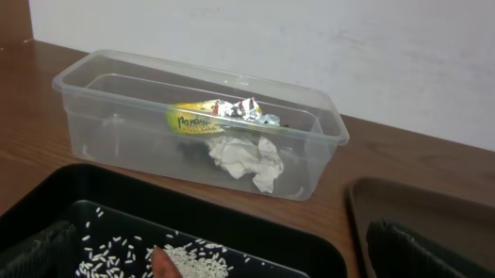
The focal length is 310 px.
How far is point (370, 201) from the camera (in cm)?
38.7
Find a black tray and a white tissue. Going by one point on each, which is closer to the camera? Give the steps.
Black tray: at (149, 212), depth ≈ 29.7 cm
White tissue: at (243, 158), depth ≈ 33.1 cm
Depths: 29.7 < 33.1
Closer: black tray
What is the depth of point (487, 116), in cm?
54.9
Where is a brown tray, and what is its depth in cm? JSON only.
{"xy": [474, 229], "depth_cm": 37.3}
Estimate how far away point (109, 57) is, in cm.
41.4
